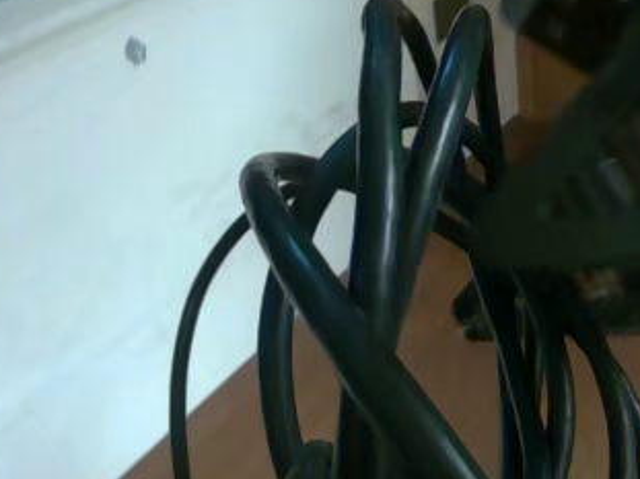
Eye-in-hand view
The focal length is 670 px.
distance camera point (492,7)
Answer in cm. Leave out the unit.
85.8
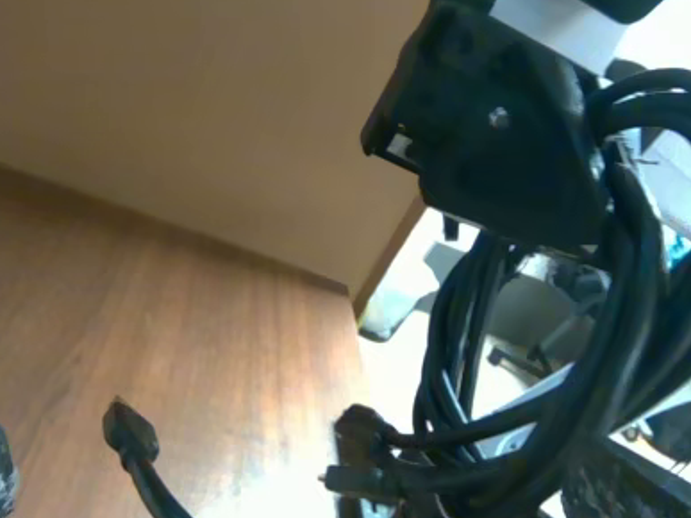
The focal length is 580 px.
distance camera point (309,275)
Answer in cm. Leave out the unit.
102.4
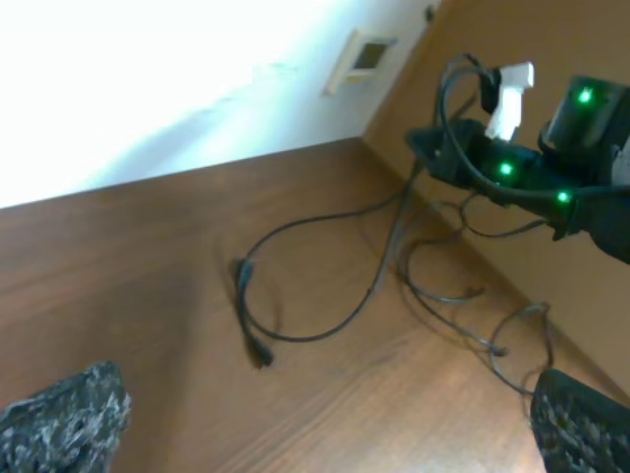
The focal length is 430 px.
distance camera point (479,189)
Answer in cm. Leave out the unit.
42.7
